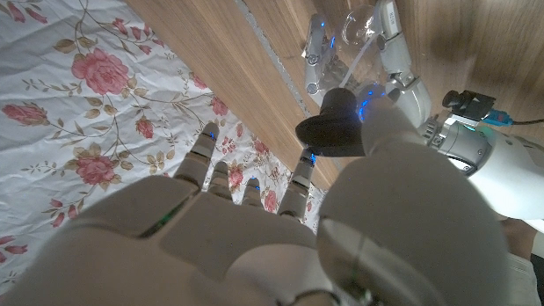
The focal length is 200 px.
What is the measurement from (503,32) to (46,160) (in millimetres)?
684

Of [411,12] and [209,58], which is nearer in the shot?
[411,12]

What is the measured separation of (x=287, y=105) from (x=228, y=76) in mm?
162

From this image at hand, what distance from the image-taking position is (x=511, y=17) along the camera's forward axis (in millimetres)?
216

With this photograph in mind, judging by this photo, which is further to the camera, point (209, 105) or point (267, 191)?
point (267, 191)

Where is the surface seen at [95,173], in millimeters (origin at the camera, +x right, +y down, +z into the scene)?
(-342, 37, 392)

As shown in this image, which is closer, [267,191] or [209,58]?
[209,58]

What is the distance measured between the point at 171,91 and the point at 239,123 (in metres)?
0.216

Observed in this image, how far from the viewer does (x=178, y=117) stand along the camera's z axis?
0.509 meters

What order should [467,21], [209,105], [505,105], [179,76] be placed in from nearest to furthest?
[467,21] < [505,105] < [179,76] < [209,105]

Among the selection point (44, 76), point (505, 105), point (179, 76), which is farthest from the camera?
point (179, 76)

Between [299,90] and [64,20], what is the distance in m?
0.435

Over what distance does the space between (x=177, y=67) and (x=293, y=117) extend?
1.026 ft

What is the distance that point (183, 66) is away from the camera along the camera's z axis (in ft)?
1.690

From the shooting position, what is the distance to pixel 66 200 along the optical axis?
0.364 metres

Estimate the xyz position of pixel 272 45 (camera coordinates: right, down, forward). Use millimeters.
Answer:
(2, -183, 368)

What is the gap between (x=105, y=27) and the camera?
40.0 centimetres

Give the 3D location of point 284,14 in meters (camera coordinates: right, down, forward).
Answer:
(0.020, -0.199, 0.312)

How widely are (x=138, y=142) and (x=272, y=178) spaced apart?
1.472 ft

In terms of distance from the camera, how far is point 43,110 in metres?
0.344

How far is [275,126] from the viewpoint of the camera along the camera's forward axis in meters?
0.608

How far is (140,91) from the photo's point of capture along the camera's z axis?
45.1cm

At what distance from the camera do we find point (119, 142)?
16.56 inches
